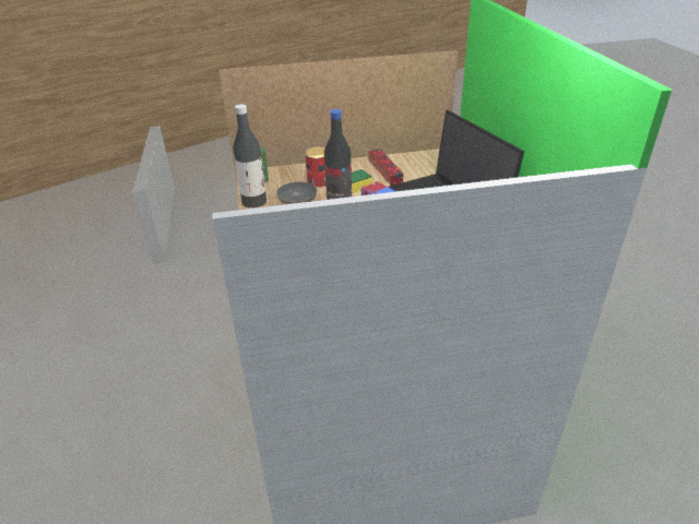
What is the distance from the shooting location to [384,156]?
1.85 m

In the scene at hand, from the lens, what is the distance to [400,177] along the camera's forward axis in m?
1.75

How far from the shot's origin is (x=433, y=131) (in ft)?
6.82

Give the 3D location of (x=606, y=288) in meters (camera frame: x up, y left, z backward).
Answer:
(-0.060, -0.574, -1.232)

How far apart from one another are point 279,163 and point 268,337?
1.05 metres

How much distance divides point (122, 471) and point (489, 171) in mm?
1600

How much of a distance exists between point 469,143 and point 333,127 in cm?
41.3

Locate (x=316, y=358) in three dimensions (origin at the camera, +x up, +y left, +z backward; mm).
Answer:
(-208, 72, -1186)

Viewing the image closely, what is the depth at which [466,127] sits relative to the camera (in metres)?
1.61

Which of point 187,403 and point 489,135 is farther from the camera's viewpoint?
point 187,403

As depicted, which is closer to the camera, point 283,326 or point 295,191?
point 283,326

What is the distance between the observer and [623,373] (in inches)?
88.53

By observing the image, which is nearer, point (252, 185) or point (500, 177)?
point (500, 177)

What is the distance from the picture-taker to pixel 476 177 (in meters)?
1.61

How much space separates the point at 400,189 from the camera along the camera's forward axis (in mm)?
1712

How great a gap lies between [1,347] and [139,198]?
2.977 feet

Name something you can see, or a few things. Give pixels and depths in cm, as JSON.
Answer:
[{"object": "bowl", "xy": [296, 192], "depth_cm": 171.2}, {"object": "box", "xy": [386, 167], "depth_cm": 178.1}, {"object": "can", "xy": [316, 166], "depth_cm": 171.1}, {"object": "bottle", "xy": [248, 163], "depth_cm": 157.9}]

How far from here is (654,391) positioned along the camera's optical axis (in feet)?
7.12
